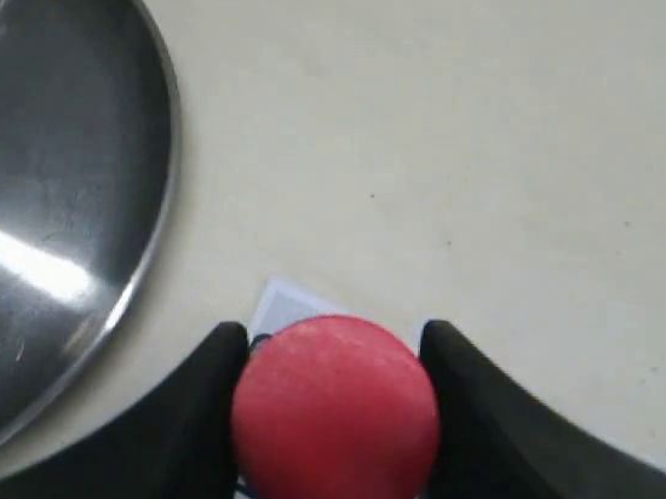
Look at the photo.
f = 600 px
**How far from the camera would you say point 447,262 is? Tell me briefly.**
9.1 in from the camera.

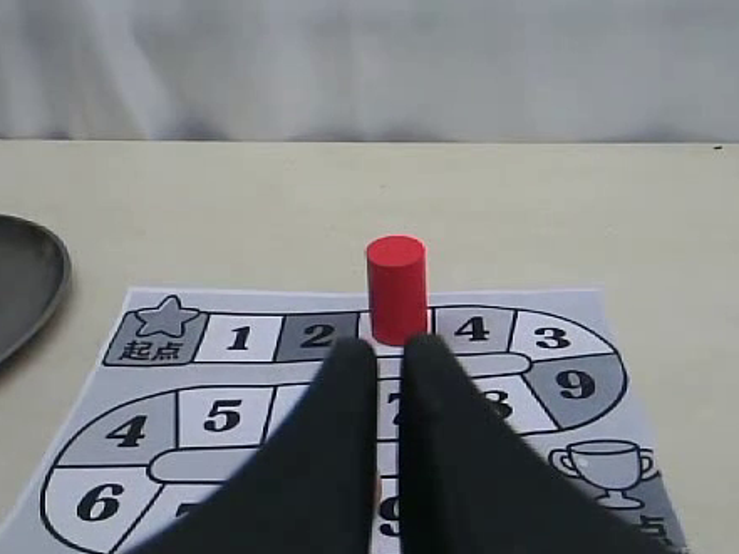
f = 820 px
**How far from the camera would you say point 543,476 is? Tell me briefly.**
3.2 in from the camera.

